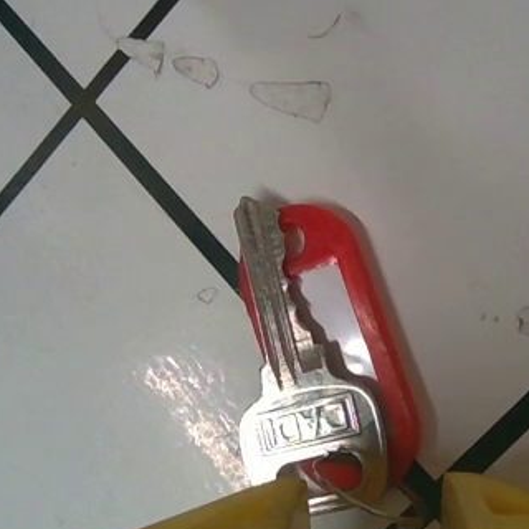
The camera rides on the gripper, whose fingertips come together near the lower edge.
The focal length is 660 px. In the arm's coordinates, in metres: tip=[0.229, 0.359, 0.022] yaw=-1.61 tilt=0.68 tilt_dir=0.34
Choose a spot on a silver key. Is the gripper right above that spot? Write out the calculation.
Silver key: pixel (311, 415)
Where the gripper would land: (391, 499)
Error right in the picture ≈ -0.013 m
Error up in the picture ≈ 0.013 m
Picture right, in the arm's axes = (cos(yaw), sin(yaw)) = (cos(-1.61), sin(-1.61)) = (-0.039, -0.999)
Picture up, in the arm's axes = (-sin(yaw), cos(yaw)) = (0.999, -0.039)
Move = error right × picture right + error up × picture up = -0.013 × (-0.039, -0.999) + 0.013 × (0.999, -0.039) = (0.013, 0.012) m
Goal = tip + move = (0.229, 0.359) + (0.013, 0.012) = (0.242, 0.371) m
Length of the move = √(0.013² + 0.012²) = 0.018 m
Lined up (within 0.02 m)? 0.018 < 0.02, so yes
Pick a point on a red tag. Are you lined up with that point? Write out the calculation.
Red tag: pixel (333, 245)
Where the gripper would land: (391, 499)
Error right in the picture ≈ -0.008 m
Error up in the picture ≈ 0.040 m
Picture right, in the arm's axes = (cos(yaw), sin(yaw)) = (cos(-1.61), sin(-1.61)) = (-0.039, -0.999)
Picture up, in the arm's axes = (-sin(yaw), cos(yaw)) = (0.999, -0.039)
Move = error right × picture right + error up × picture up = -0.008 × (-0.039, -0.999) + 0.040 × (0.999, -0.039) = (0.040, 0.006) m
Goal = tip + move = (0.229, 0.359) + (0.040, 0.006) = (0.269, 0.365) m
Length of the move = √(0.040² + 0.006²) = 0.040 m
Lined up (within 0.02 m)? 0.040 ≥ 0.02, so no
